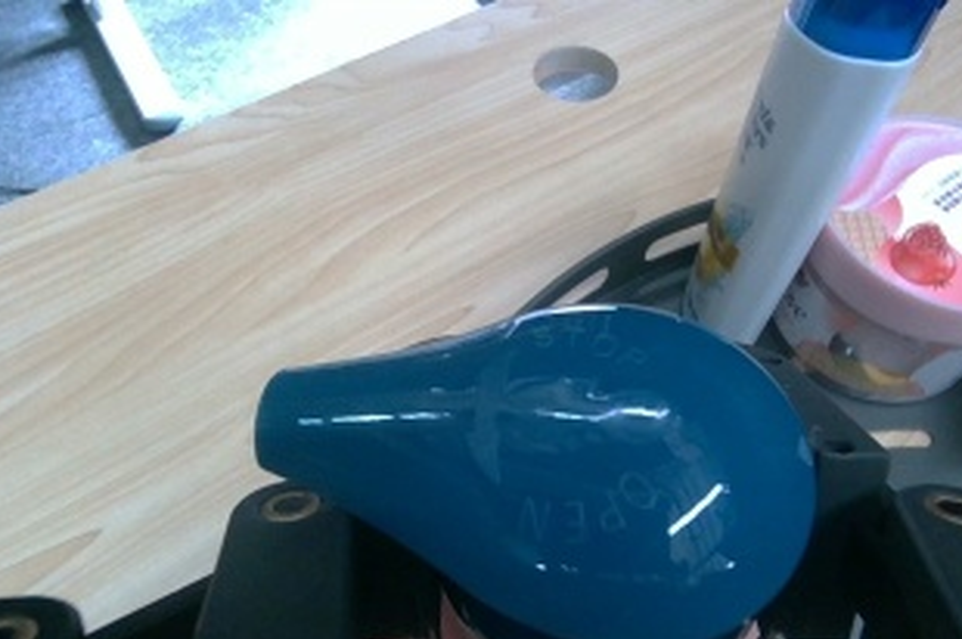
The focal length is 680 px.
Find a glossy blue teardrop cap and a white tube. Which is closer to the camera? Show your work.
Glossy blue teardrop cap: at (569, 448), depth ≈ 7.0 cm
White tube: at (823, 97), depth ≈ 18.2 cm
Compare the depths: 7.0 < 18.2
Answer: glossy blue teardrop cap
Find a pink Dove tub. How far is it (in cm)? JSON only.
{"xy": [948, 255], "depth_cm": 23.5}
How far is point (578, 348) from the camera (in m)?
0.076
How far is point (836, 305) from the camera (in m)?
0.255
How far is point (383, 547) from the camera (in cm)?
8.0
